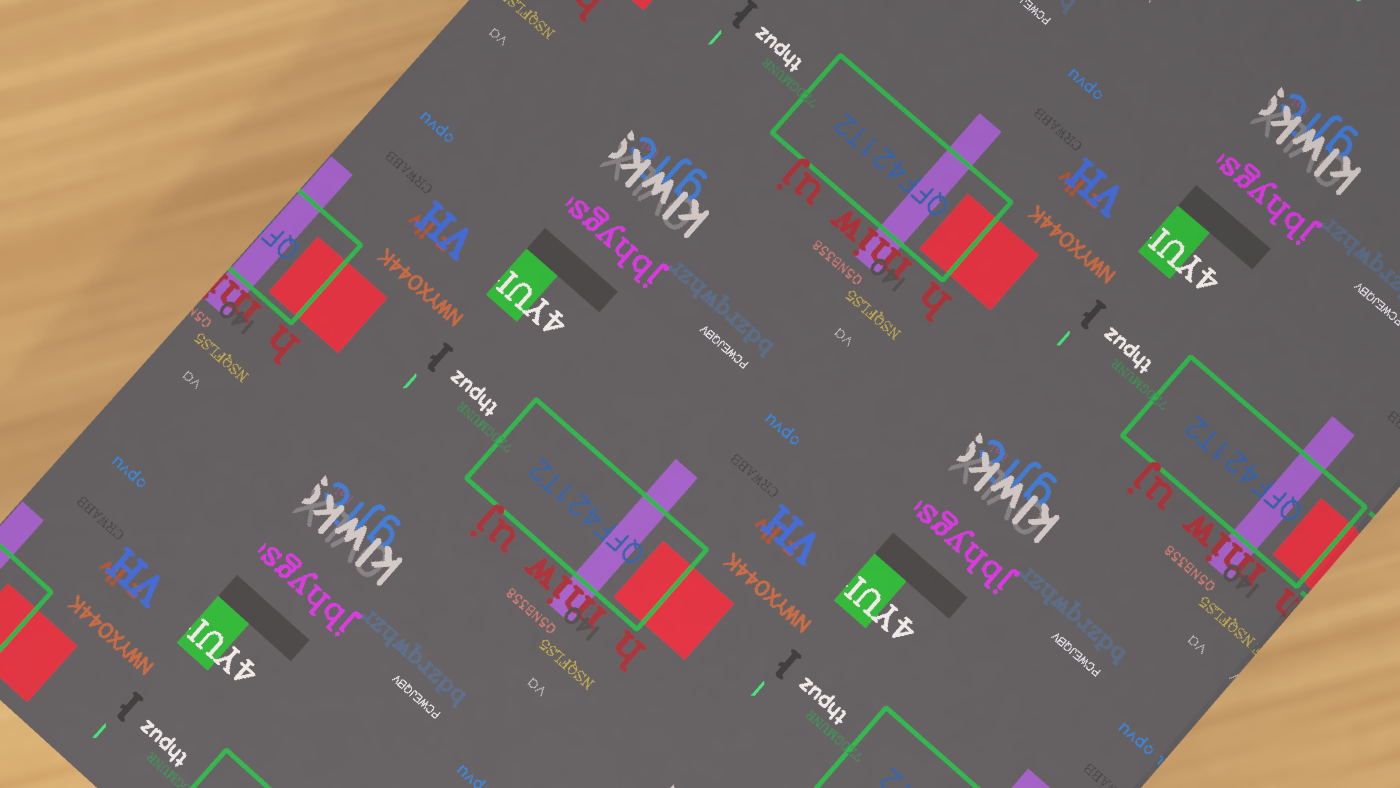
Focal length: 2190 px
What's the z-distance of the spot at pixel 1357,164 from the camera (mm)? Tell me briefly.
It's roughly 295 mm from the lens.
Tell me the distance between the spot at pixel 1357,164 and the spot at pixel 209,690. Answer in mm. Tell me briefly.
Approximately 169 mm.
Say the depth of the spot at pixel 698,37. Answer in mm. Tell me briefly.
The camera is 297 mm from the spot at pixel 698,37.
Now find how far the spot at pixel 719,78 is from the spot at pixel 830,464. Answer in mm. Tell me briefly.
Around 54 mm.
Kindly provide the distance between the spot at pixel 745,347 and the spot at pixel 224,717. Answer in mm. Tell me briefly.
They're about 85 mm apart.
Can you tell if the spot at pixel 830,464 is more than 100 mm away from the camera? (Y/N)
Y
